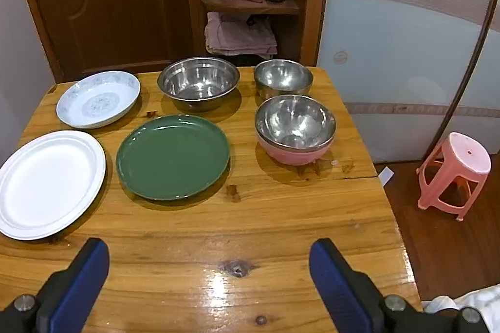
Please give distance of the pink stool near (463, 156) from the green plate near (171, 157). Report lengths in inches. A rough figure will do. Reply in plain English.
Estimated: 47 in.
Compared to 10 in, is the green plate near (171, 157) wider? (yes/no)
No.
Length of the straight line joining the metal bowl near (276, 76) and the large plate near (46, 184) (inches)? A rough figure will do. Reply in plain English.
Approximately 18 in.
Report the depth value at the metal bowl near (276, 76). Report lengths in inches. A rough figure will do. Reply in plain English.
About 22 in from the camera.
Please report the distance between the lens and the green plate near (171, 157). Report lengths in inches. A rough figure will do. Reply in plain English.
The green plate near (171, 157) sits about 18 in away.
